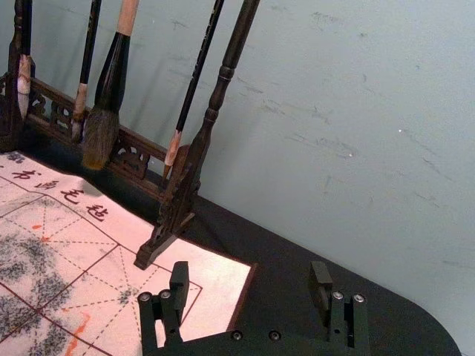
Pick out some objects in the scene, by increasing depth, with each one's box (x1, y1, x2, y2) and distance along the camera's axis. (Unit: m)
white calligraphy mat: [0, 152, 250, 356], 0.252 m
calligraphy brush: [82, 0, 139, 170], 0.292 m
calligraphy brush: [72, 0, 102, 143], 0.316 m
calligraphy brush: [17, 0, 33, 120], 0.323 m
dark wooden brush stand: [0, 0, 259, 269], 0.424 m

